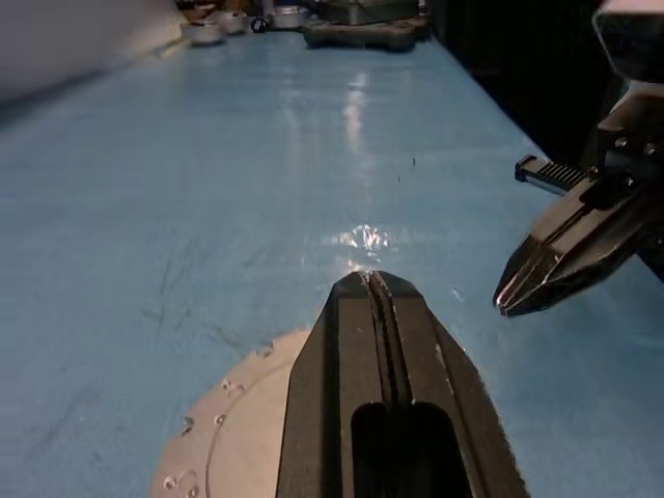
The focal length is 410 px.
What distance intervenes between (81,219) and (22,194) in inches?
3.36

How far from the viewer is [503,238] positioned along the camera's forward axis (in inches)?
10.11

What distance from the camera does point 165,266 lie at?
0.251 m

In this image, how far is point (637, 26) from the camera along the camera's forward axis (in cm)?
13.9

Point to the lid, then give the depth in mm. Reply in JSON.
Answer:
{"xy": [240, 437], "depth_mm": 134}

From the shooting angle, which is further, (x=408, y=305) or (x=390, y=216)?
(x=390, y=216)

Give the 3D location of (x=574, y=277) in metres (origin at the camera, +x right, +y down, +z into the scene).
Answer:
(0.091, 0.009, 0.151)

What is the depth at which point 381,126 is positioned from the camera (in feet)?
1.404

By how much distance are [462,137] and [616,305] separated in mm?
234

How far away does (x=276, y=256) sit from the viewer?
0.254 m

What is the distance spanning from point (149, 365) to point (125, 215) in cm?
15.6

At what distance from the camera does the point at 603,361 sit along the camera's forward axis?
0.181 meters

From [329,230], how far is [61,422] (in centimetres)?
17.5

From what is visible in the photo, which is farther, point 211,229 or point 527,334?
point 211,229

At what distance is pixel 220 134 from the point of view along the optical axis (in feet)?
1.409

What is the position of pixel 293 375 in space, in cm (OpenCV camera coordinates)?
(-0.6, 2.1, 6.8)

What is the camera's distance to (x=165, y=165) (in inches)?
14.69

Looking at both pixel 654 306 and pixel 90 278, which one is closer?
pixel 654 306
